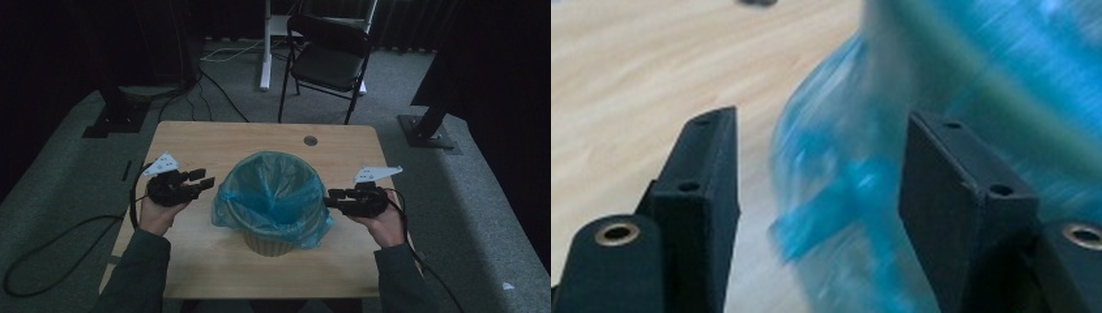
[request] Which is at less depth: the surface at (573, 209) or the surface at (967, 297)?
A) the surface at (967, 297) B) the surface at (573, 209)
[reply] A
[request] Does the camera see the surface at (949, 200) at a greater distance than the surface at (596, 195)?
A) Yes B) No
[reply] B
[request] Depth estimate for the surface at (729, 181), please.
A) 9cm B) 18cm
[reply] A
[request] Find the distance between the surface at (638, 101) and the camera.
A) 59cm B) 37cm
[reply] B
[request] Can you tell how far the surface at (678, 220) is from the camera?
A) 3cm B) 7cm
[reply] B
